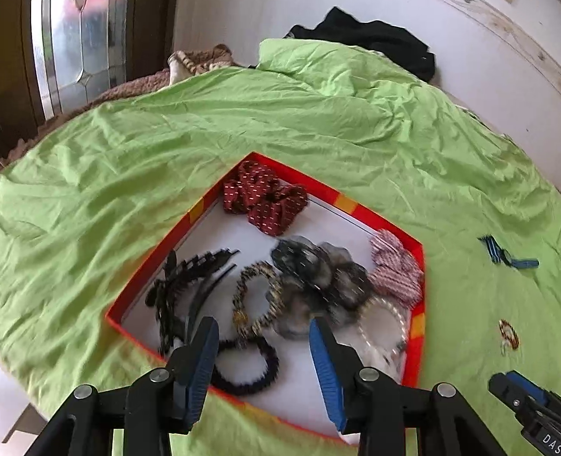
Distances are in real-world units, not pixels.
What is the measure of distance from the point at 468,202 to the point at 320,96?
1.281 feet

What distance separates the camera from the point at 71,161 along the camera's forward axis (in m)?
0.27

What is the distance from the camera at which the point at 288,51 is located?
56.2cm

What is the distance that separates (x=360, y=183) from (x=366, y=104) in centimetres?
23.1

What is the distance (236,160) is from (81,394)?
1.104 feet

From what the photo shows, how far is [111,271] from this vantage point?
0.20m

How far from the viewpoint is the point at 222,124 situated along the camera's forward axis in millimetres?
428

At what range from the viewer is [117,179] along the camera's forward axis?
0.851ft

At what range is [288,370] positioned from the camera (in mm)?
199

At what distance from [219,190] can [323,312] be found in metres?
0.17

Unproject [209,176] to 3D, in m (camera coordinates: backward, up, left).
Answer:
(-0.323, 0.066, 0.088)

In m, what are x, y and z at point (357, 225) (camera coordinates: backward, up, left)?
(-0.338, 0.004, -0.100)

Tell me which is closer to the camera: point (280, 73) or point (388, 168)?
point (388, 168)

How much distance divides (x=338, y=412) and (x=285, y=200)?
241 mm

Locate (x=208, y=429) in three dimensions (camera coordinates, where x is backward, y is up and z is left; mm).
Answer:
(-146, -144, 51)

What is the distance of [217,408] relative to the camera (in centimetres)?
16.1

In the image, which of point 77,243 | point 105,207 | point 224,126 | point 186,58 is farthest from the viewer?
point 186,58

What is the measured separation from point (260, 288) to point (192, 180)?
0.16m

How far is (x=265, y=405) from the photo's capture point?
0.571ft

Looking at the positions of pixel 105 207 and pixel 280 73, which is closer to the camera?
pixel 105 207

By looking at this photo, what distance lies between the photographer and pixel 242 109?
1.519 feet

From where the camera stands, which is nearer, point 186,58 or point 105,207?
point 105,207

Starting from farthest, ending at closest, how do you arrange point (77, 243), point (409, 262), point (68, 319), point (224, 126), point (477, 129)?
1. point (477, 129)
2. point (224, 126)
3. point (409, 262)
4. point (77, 243)
5. point (68, 319)
